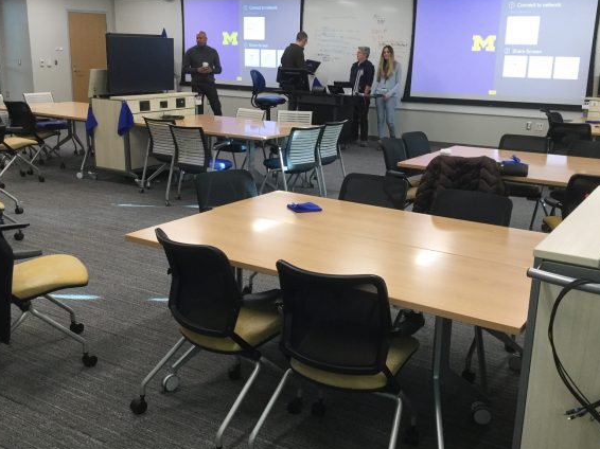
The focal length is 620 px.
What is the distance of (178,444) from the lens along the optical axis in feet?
8.26

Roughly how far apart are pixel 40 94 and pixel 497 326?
8.34 m

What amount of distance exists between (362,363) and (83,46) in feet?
42.8

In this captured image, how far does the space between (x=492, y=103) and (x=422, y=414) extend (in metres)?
7.97

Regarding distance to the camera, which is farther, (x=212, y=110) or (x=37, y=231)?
(x=212, y=110)

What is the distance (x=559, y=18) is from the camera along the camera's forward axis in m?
9.02

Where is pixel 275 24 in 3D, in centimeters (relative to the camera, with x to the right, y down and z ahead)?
(-46, -372, 1160)

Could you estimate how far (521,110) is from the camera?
9597mm

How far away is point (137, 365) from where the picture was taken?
10.3ft

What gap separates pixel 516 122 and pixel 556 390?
27.5ft

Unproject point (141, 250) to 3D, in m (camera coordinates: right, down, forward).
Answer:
(-1.24, 0.20, 4.88)

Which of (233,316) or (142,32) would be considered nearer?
(233,316)

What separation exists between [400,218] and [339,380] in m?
1.26

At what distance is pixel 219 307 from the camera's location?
2.44 m

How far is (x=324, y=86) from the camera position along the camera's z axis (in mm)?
10961

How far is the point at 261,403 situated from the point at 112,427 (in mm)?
646

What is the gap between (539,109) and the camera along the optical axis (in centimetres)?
939

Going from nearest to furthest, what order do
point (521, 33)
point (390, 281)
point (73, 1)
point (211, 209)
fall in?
point (390, 281) < point (211, 209) < point (521, 33) < point (73, 1)

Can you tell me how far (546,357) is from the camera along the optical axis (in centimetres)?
195

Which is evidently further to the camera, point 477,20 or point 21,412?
point 477,20

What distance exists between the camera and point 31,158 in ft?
26.5

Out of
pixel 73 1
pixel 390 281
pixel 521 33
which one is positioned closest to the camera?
pixel 390 281

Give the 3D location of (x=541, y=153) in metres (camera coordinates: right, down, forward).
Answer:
(2.20, -0.65, 5.65)
